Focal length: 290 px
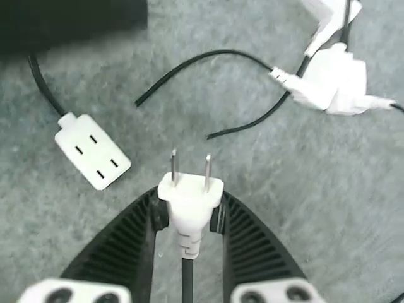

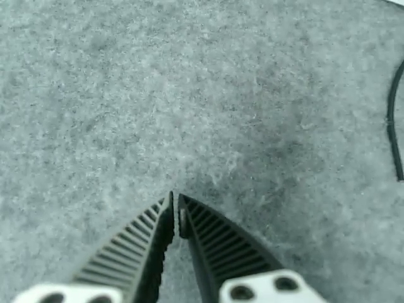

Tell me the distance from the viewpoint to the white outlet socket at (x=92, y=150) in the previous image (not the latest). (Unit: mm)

210

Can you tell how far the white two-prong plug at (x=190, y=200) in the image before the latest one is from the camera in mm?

122

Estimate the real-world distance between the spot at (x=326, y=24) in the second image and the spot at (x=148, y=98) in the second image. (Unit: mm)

119

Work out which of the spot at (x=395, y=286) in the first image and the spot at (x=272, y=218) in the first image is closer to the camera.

spot at (x=272, y=218) in the first image

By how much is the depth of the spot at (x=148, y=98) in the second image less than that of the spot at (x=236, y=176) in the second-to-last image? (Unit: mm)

85

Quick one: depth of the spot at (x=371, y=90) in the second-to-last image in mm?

298

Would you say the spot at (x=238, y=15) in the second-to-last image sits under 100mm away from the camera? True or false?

False

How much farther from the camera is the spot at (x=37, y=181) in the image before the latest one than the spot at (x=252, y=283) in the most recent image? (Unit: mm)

142

